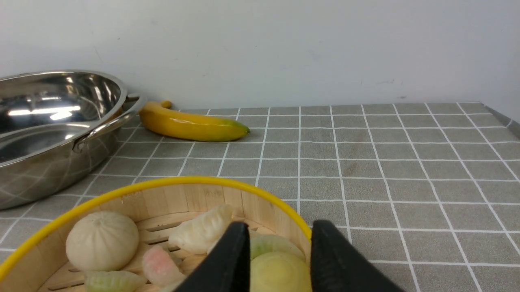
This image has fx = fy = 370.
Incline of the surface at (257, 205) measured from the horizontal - 85 degrees
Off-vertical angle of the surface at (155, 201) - 0 degrees
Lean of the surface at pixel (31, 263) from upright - 3 degrees
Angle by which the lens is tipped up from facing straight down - 60 degrees
